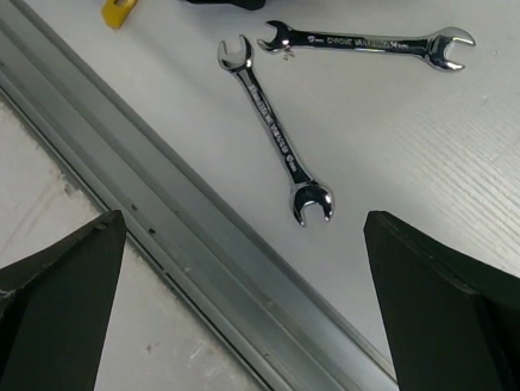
Q: Which side edge of the image is the yellow cutter not close to, right or left?
A: Right.
Q: From the wrist camera's view, if the gripper slides left, is it moving toward or away from the yellow cutter?
A: Toward.
